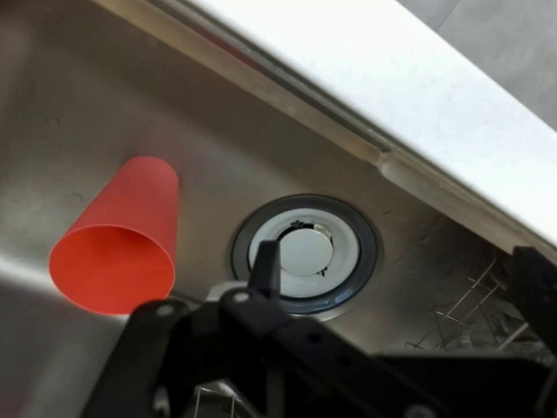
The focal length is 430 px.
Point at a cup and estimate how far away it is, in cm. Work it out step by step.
Position in the image: (147, 197)
Opposite edges: (88, 206), (174, 278)
Size in pixels = sqrt((174 - 88)**2 + (278 - 206)**2) = 112 px
Actual size ~ 8.8 cm
Depth = focal length * actual size / size in pixels = 430 * 8.8 / 112 = 33.8 cm
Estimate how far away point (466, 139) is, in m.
0.25
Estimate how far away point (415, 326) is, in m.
0.62
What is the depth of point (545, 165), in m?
0.26
